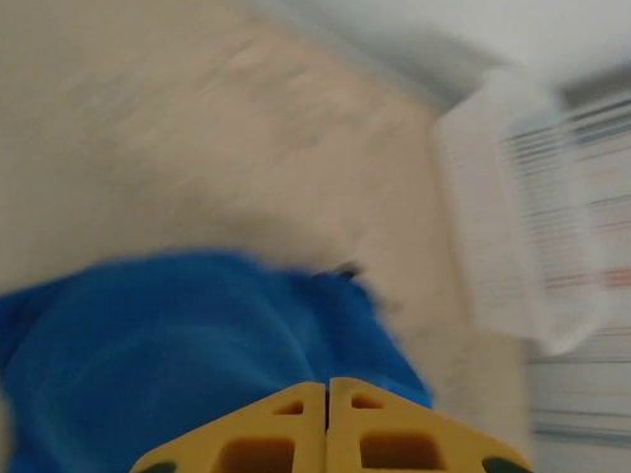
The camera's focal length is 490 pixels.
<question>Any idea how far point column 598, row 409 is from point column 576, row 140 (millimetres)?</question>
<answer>The distance is about 415 mm.</answer>
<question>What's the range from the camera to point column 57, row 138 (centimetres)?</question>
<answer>I'd estimate 31.0 cm.</answer>
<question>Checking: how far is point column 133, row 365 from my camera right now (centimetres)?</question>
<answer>Maybe 22.2 cm.</answer>
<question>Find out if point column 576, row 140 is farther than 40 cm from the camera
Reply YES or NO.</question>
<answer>YES</answer>
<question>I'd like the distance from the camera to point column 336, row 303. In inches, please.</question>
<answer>About 16.3 in.</answer>
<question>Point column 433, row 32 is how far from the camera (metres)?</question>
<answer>Estimated at 0.649 m.</answer>
